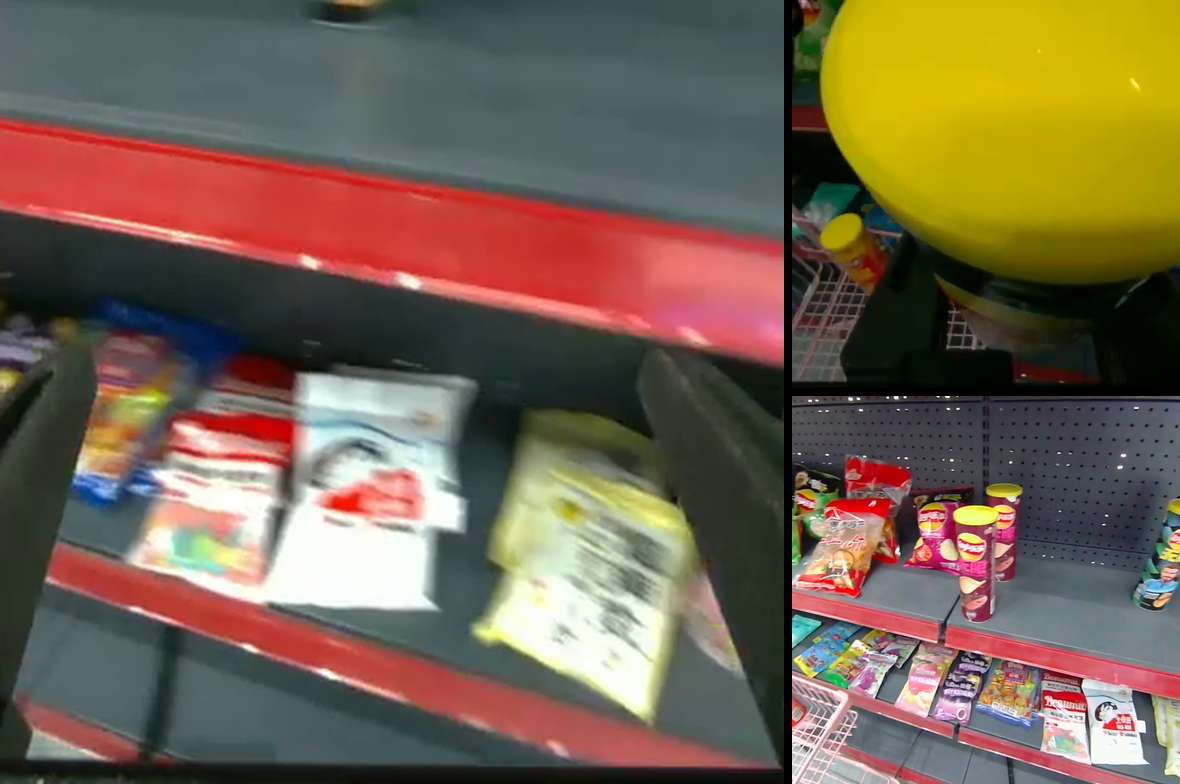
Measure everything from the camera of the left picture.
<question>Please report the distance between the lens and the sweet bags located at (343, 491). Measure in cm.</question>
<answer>64.1 cm.</answer>
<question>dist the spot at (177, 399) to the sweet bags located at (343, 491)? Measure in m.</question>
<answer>0.215 m.</answer>
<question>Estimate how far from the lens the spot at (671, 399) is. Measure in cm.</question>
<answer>12.4 cm.</answer>
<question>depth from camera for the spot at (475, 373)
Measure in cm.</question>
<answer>77.4 cm.</answer>
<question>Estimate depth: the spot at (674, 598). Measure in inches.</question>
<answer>24.9 in.</answer>
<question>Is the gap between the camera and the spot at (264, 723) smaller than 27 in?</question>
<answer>Nope.</answer>
